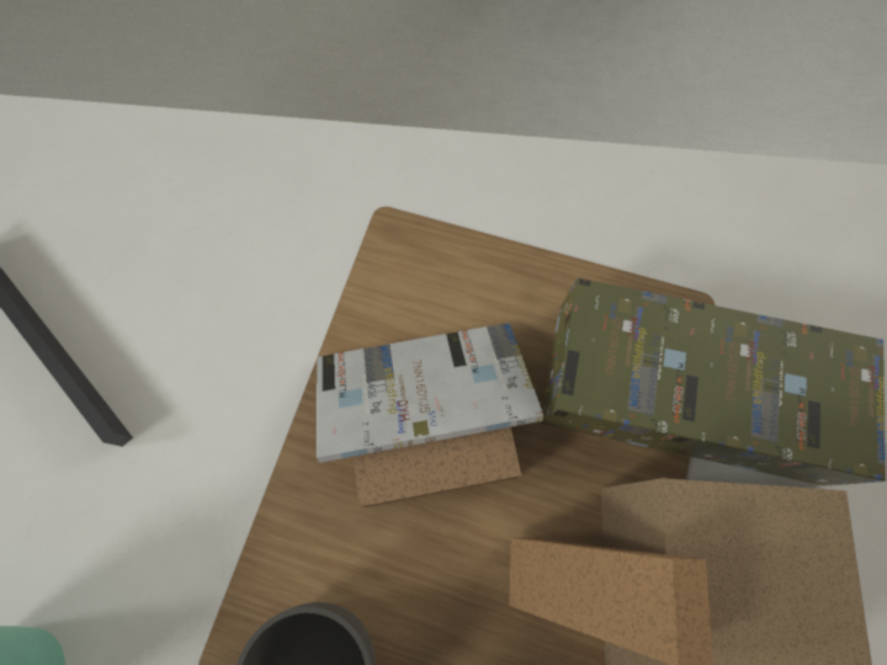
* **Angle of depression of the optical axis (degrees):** 72 deg
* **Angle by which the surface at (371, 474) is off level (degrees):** 0 deg
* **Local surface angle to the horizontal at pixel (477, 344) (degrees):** 29 deg
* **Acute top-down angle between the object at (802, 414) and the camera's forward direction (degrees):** 77 deg
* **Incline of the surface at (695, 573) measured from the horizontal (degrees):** 21 deg
